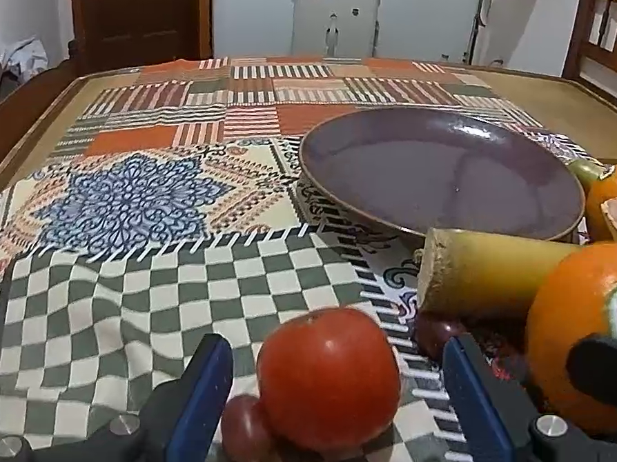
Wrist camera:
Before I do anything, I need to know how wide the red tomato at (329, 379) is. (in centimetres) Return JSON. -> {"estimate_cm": 4.5}
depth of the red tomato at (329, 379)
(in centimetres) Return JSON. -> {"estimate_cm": 11.7}
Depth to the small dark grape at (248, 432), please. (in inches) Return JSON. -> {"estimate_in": 5.0}
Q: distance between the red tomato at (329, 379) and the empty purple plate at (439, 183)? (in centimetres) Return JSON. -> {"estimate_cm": 19.4}
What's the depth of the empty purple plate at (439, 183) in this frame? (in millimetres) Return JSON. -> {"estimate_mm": 281}
